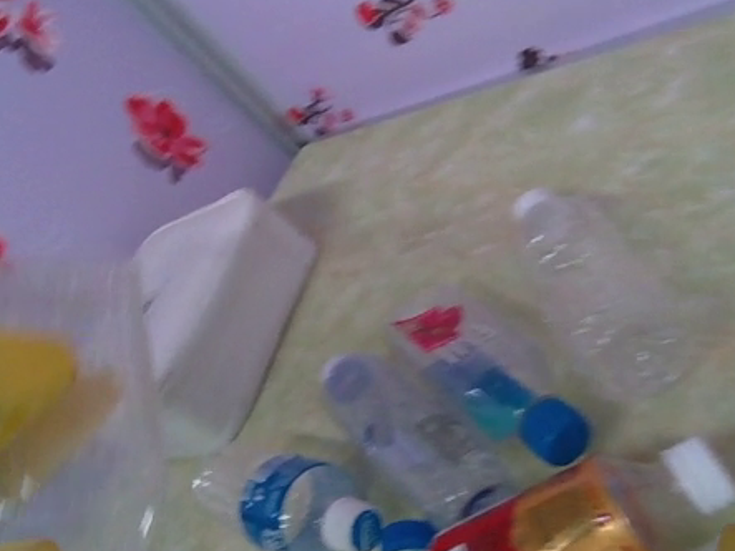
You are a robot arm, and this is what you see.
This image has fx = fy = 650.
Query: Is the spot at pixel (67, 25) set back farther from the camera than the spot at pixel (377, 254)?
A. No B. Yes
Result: B
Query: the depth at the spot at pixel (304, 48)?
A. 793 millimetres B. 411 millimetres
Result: A
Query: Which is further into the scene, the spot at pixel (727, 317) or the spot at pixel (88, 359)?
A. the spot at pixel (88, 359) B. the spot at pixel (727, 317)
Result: B
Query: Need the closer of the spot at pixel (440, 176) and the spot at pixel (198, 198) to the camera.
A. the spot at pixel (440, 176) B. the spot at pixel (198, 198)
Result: A
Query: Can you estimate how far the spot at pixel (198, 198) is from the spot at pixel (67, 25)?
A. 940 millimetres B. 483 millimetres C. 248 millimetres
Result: C
